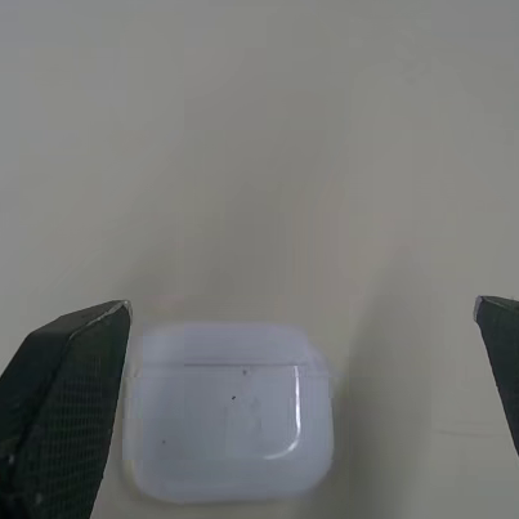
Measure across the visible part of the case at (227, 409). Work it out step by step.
Physical size ≈ 4.8 cm
Edges: (227, 323), (227, 500)
Size in the image = 500 − 323 = 177 px
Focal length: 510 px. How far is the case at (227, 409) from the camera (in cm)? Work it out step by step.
Distance from the camera = focal length × physical size ÷ size in the image = 510 × 4.8 ÷ 177 = 13.8 cm
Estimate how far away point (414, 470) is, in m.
0.141
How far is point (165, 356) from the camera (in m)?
0.142
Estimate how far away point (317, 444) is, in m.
0.141
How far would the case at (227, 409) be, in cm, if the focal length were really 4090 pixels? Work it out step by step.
Distance from the camera = focal length × physical size ÷ size in the image = 4090 × 4.8 ÷ 177 = 110.9 cm
